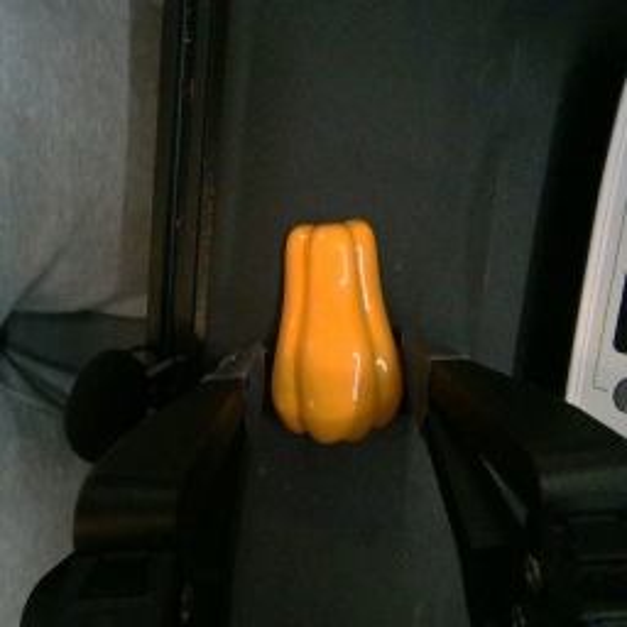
### What's the orange squash's width? Answer in centimetres.
4.0 cm

### How far does the white scale lie from the point of view of this shot? Answer in centimetres.
13.0 cm

### What depth would a depth sensor at the camera report for the orange squash? Answer in centimetres.
13.4 cm

